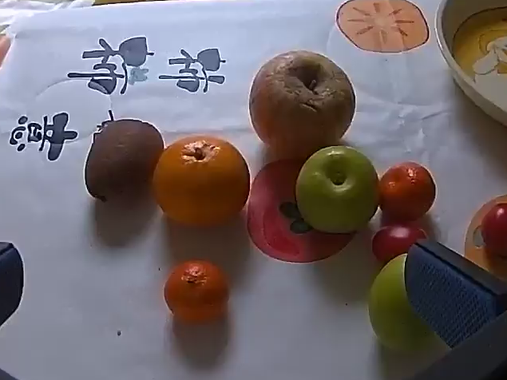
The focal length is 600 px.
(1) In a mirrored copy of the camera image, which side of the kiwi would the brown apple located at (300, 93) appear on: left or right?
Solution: Left.
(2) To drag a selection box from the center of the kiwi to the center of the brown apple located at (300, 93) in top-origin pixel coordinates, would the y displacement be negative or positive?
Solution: Negative.
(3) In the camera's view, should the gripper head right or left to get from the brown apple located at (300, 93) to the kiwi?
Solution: Left.
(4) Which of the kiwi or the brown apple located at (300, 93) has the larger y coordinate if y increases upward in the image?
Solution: The brown apple.
